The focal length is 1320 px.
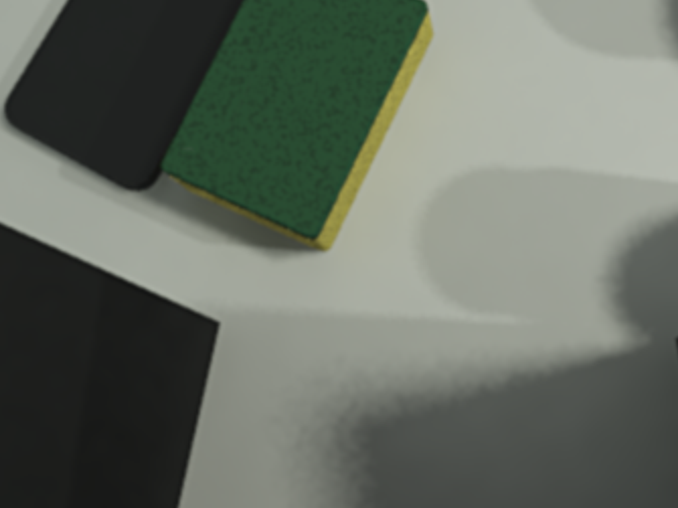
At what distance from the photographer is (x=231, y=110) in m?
0.559

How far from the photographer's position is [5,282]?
35.3 cm

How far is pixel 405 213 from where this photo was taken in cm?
58.2

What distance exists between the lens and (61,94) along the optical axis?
0.604 m

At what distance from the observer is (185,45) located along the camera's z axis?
1.967 ft

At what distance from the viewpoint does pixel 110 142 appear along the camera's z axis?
1.959 feet

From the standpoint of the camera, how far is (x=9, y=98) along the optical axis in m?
0.607
